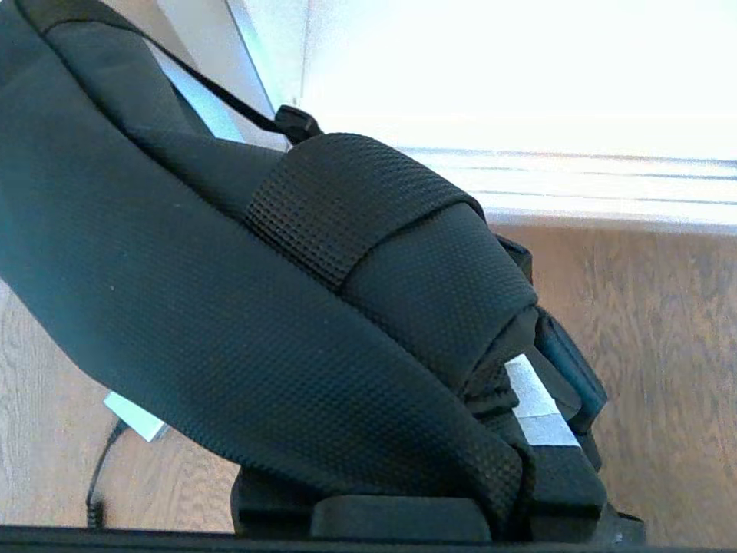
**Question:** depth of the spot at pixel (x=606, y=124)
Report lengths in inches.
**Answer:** 32.4 in

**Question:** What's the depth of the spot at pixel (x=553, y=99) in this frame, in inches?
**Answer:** 32.7 in

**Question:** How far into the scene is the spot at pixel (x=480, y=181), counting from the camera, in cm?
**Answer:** 81.5 cm

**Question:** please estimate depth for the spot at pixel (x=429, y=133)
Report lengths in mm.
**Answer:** 827 mm

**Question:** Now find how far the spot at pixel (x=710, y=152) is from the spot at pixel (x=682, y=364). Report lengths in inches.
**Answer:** 13.6 in

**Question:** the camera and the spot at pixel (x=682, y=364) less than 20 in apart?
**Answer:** no

